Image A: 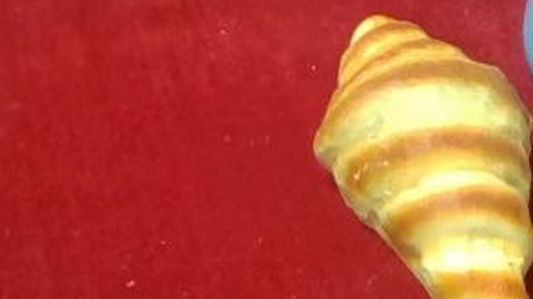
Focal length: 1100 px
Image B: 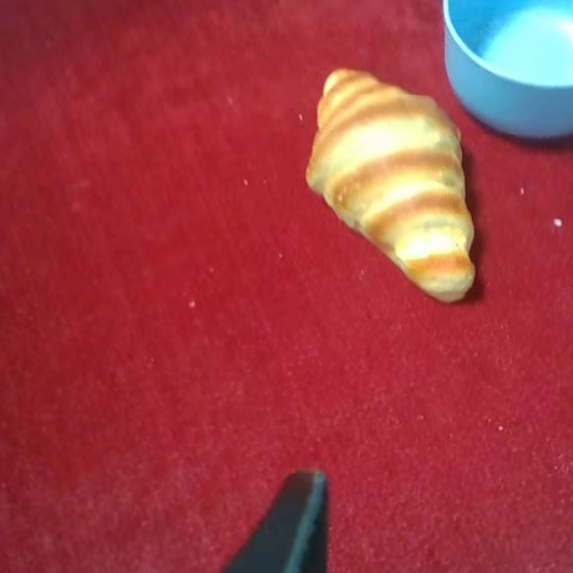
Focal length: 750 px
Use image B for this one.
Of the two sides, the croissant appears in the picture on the right.
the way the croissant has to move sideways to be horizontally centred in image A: left.
